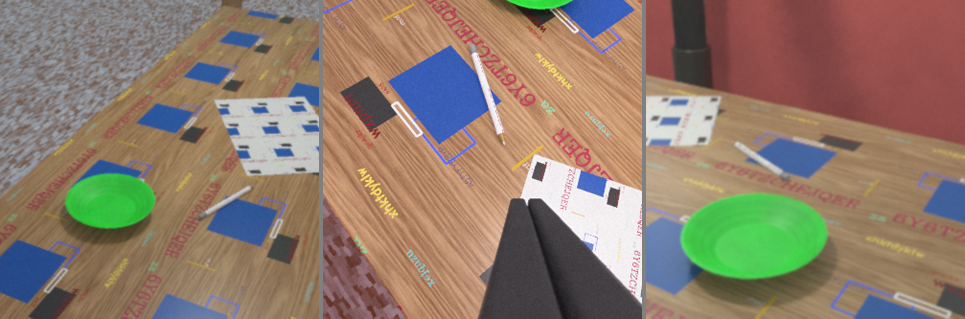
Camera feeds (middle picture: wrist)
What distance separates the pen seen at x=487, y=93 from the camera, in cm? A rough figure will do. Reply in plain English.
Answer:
Measured from the camera, the pen seen at x=487, y=93 is 39 cm away.
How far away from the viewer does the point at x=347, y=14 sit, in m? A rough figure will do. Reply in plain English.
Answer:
The distance from the camera to the point at x=347, y=14 is 0.42 m.
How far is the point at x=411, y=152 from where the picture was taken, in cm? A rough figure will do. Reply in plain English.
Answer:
The depth of the point at x=411, y=152 is 37 cm.
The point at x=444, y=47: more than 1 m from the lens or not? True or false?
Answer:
False.
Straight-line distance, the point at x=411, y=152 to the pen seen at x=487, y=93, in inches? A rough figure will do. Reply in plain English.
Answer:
From the point at x=411, y=152 to the pen seen at x=487, y=93 it is 4 in.
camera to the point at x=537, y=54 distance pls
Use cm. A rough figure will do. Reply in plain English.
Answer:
The distance from the camera to the point at x=537, y=54 is 42 cm.
